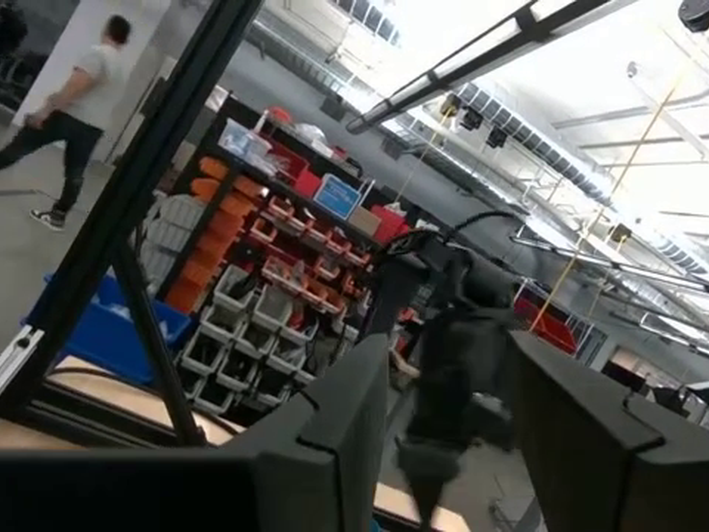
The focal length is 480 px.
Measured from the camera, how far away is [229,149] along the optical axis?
2704 mm

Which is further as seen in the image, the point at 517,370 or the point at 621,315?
the point at 621,315

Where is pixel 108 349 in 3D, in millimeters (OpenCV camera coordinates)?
(-1047, 358, 2131)

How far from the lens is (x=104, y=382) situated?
28.04 inches

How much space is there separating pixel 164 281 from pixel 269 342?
73.9 cm

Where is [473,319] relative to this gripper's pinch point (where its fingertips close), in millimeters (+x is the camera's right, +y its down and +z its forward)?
(93, 32, 338)

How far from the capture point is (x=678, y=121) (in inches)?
136.22

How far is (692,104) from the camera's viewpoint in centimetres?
320.6

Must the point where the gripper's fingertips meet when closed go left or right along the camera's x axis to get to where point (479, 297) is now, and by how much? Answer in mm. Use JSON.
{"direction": "right", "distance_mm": 107}

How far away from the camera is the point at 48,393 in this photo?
23.89 inches

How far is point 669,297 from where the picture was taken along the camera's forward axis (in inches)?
197.36

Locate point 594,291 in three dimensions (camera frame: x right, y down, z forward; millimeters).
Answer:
(2736, 294, 5180)

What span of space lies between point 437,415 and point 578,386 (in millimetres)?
401

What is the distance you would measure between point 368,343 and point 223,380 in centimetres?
227.9

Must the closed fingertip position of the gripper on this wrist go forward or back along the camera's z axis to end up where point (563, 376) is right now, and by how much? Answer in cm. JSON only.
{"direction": "back", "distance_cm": 3.1}

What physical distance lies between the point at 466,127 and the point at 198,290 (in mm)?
3592

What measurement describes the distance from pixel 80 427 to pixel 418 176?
16.196 ft

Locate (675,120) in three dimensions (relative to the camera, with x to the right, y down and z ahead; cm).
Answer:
(249.2, -113.1, 345.7)

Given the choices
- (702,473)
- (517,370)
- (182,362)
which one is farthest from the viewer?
(182,362)

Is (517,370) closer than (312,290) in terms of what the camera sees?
Yes

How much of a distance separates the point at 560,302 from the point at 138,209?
532.8 cm

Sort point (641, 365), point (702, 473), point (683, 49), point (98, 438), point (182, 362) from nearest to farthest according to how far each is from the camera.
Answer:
point (702, 473)
point (98, 438)
point (182, 362)
point (683, 49)
point (641, 365)

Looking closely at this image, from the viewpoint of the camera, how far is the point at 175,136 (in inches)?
21.25

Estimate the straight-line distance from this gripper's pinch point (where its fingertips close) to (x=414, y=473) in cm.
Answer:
33.6

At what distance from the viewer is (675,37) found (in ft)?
9.167

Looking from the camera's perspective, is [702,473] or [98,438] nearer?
[702,473]

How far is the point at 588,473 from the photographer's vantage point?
0.212ft
